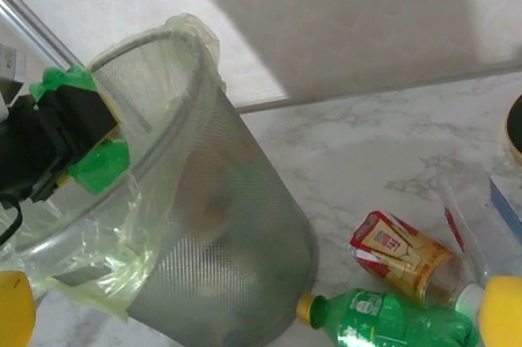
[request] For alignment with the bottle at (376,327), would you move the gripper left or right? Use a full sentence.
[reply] To line up with the bottle at (376,327), the gripper must shift right.
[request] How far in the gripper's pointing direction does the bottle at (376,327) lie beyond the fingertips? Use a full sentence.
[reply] The fingertips would draw even with the bottle at (376,327) after a forward move of 20.8 centimetres.
